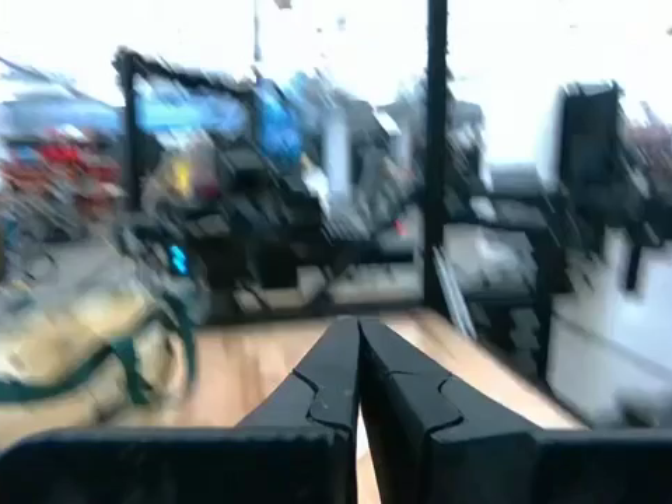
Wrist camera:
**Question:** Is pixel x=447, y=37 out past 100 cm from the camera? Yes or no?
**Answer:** No.

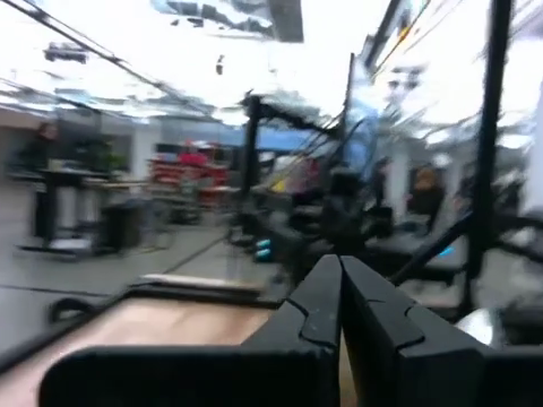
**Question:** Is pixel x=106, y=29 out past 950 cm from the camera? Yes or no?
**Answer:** No.

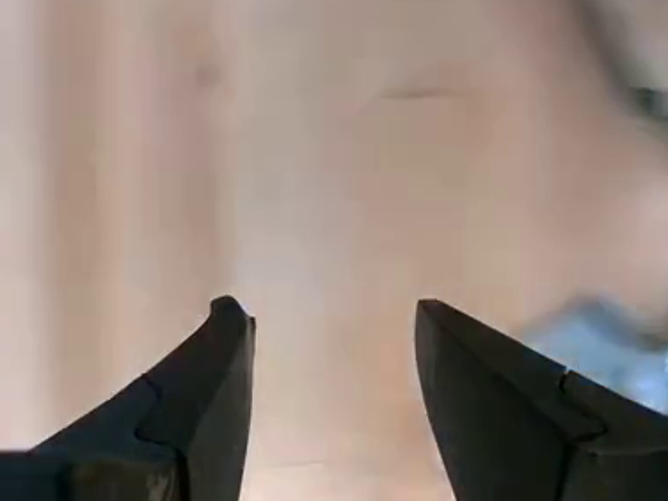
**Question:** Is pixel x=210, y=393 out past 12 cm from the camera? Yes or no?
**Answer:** No.

